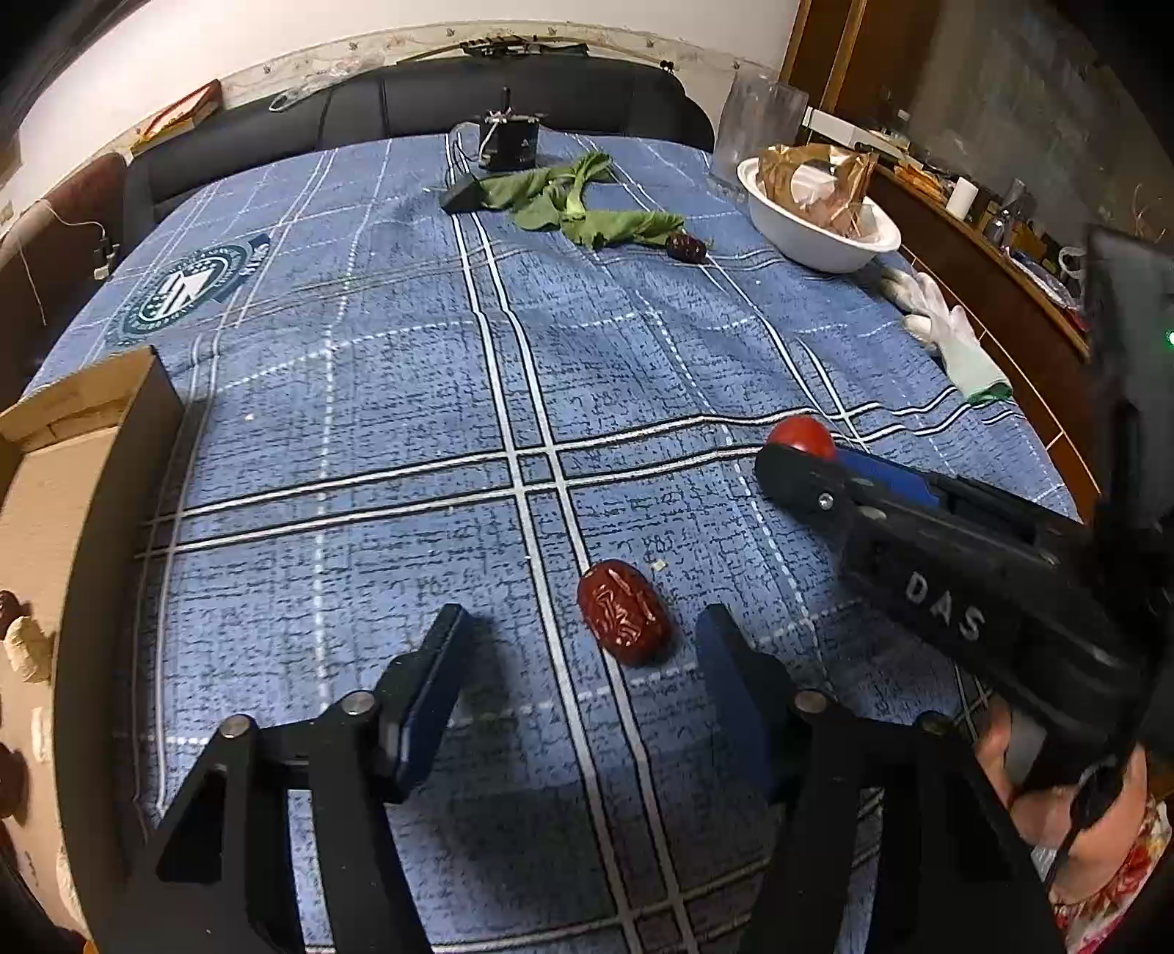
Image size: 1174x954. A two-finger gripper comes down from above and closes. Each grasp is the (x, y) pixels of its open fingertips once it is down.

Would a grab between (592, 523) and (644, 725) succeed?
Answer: Yes

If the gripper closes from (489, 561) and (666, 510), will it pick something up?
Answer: No

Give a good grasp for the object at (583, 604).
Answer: [[552, 645], [677, 591]]

